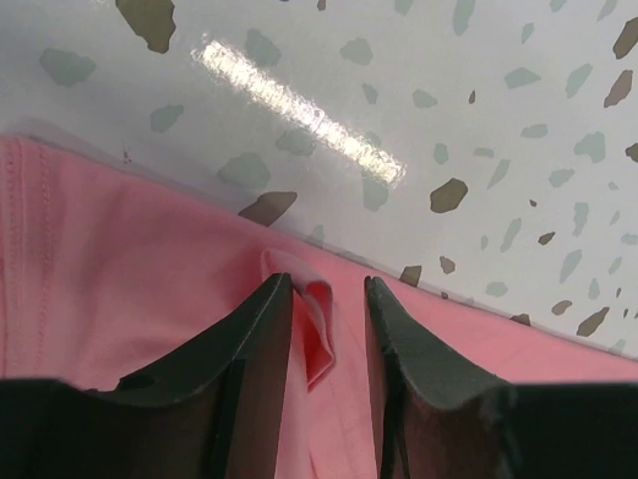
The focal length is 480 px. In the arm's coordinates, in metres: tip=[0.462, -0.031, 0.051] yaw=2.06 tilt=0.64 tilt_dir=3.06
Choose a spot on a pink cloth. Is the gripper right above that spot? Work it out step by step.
Pink cloth: pixel (91, 268)
Going straight down, the gripper lands at: (296, 246)
Gap right in the image ≈ -0.067 m
Gap up in the image ≈ 0.005 m (as if seen from straight overhead; perspective puts the point's pixel below the landing spot)
Image right, in the arm's axes = (cos(yaw), sin(yaw)) = (cos(2.06), sin(2.06)) = (-0.470, 0.883)
Image up, in the arm's axes = (-sin(yaw), cos(yaw)) = (-0.883, -0.470)
Move = gap right · image right + gap up · image up = -0.067 · (-0.470, 0.883) + 0.005 · (-0.883, -0.470) = (0.027, -0.062) m
Goal = tip + move = (0.462, -0.031) + (0.027, -0.062) = (0.489, -0.093) m
Length of the move = √(0.027² + (-0.062)²) = 0.068 m
Lined up (within 0.02 m)? 0.068 ≥ 0.02, so no
